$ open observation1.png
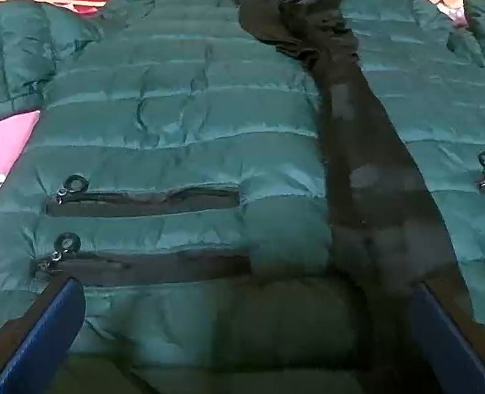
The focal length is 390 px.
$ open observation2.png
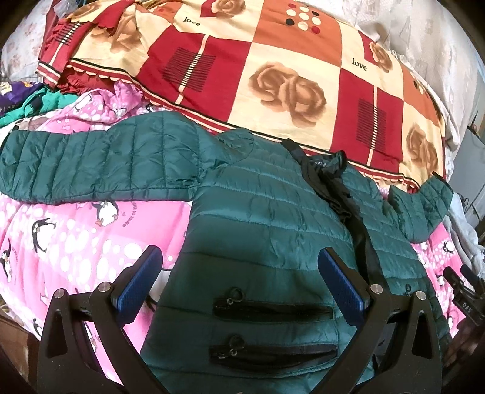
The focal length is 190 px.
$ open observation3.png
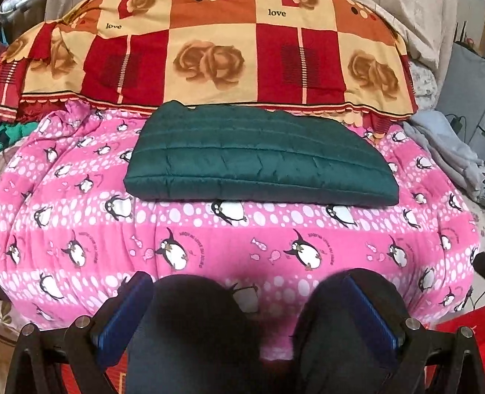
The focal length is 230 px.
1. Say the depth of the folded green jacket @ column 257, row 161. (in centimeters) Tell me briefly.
31.0cm or so.
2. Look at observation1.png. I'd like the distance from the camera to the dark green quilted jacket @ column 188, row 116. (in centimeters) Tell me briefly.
Around 25.4cm.
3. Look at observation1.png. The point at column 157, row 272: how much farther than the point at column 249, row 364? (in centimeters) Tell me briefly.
About 3.6cm further away.
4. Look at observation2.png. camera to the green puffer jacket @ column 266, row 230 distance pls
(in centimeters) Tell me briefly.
Somewhere near 19.8cm.
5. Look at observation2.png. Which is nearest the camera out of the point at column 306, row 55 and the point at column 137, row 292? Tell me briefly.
The point at column 137, row 292 sits closer.
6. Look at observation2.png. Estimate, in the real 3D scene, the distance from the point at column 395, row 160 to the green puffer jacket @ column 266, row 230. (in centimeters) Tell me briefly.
About 54.2cm.
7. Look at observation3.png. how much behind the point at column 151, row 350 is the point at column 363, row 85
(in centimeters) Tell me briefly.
Something like 44.2cm.
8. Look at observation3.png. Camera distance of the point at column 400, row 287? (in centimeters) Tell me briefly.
I'd estimate 31.0cm.
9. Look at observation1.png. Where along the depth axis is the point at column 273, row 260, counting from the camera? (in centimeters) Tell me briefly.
Roughly 17.9cm from the viewpoint.
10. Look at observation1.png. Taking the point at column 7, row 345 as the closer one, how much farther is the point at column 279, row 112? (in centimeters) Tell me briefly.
Roughly 17.6cm.
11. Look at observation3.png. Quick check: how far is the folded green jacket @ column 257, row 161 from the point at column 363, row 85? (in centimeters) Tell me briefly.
Somewhere around 57.8cm.
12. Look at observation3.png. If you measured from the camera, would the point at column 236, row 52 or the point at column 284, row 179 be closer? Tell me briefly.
The point at column 284, row 179 is the nearer one.
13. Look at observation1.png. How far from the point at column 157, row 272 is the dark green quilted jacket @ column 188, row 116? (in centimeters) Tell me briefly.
About 11.7cm.
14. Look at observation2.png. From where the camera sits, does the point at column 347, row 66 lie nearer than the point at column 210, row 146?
No
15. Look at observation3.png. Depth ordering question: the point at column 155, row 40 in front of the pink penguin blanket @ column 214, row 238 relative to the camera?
No
